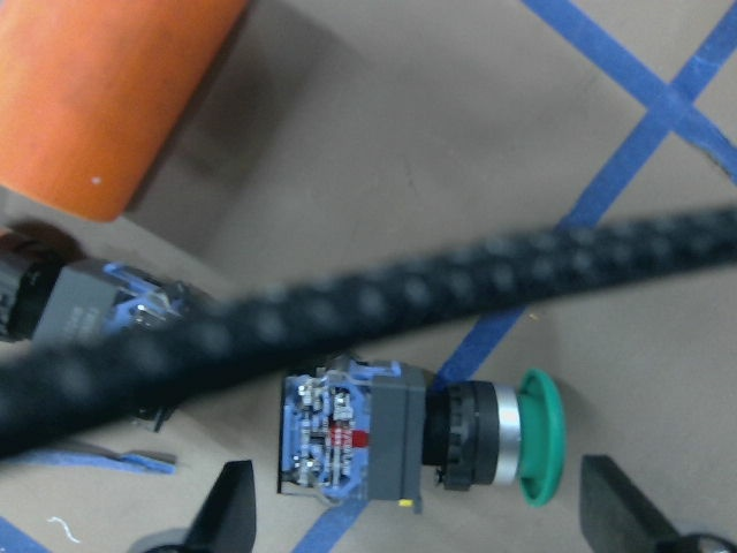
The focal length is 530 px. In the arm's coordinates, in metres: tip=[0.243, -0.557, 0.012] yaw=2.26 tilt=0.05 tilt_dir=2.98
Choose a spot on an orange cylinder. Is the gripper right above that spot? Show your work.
Orange cylinder: pixel (100, 75)
Where the gripper would land: (412, 469)
Offset right in the image: about -0.076 m
Offset up in the image: about 0.108 m
Image right, in the arm's axes = (cos(yaw), sin(yaw)) = (cos(2.26), sin(2.26)) = (-0.636, 0.772)
Image up, in the arm's axes = (-sin(yaw), cos(yaw)) = (-0.772, -0.636)
Move = offset right * image right + offset up * image up = -0.076 * (-0.636, 0.772) + 0.108 * (-0.772, -0.636) = (-0.035, -0.127) m
Target = tip + move = (0.243, -0.557) + (-0.035, -0.127) = (0.208, -0.684) m
Distance to move = sqrt((-0.035)^2 + (-0.127)^2) = 0.132 m
Lined up (within 0.02 m)? 0.132 >= 0.02, so no
